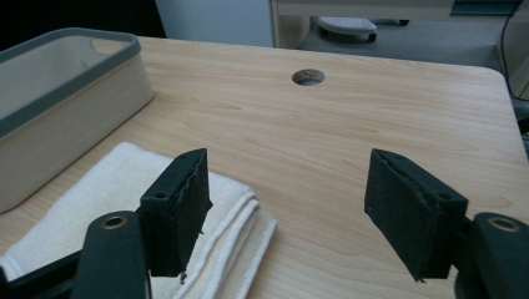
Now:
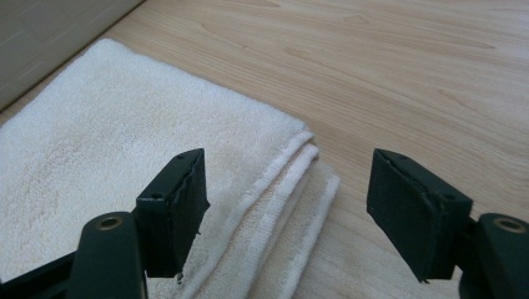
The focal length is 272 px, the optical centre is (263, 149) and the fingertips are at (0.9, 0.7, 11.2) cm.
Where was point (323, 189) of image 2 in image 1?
[265, 228]
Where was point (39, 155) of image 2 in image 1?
[85, 217]
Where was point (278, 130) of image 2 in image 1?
[234, 192]
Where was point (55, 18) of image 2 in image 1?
[81, 126]
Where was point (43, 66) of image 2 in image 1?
[67, 160]
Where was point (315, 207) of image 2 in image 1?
[260, 239]
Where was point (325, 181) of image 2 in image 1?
[266, 223]
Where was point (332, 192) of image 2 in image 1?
[272, 230]
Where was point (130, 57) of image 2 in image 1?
[142, 153]
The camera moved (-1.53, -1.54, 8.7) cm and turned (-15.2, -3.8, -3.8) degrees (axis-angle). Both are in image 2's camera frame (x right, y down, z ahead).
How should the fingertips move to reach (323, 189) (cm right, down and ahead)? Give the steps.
Match in image 1: (265, 228)
Lens distortion: small
With the camera's turn undone = (265, 228) rotated by (15.2, 3.8, 3.8) degrees = (280, 154)
Parallax in x = 280 − 323 = -43 px
Pixels from centre = 280 − 263 = 17 px
Depth = (focal length × move right − pixels from centre × move ahead) ÷ parallax = (272 × (-1.53) − 17 × 8.7) ÷ (-43) = (-416.16 − 147.9) ÷ (-43) = -564.06 ÷ (-43) = 13.1 cm
Right of the camera = (x − centre x) × depth ÷ focal length = (323 − 263) × 13.1 ÷ 272 = 2.9 cm
Down from the camera = (y − centre y) × depth ÷ focal length = (189 − 149) × 13.1 ÷ 272 = 1.9 cm
Offset = (right, down, depth) − fingertips = (2.9, 1.9, 13.1) − (0.9, 0.7, 11.2) = (2.0, 1.2, 1.9) cm
Between the fingers? no
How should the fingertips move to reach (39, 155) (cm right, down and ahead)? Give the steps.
Match in image 1: (85, 217)
Lens distortion: small
With the camera's turn undone = (85, 217) rotated by (15.2, 3.8, 3.8) degrees = (112, 132)
Parallax in x = 112 − 39 = 73 px
Pixels from centre = 112 − 263 = -151 px
Depth = (focal length × move right − pixels from centre × move ahead) ÷ parallax = (272 × (-1.53) − (-151) × 8.7) ÷ 73 = (-416.16 − (-1313.7)) ÷ 73 = 897.54 ÷ 73 = 12.3 cm
Right of the camera ≈ -10.3 cm
Down from the camera ≈ 0.3 cm
Offset = (right, down, depth) − fingertips = (-10.3, 0.3, 12.3) − (0.9, 0.7, 11.2) = (-11.2, -0.4, 1.1) cm
Between the fingers? no
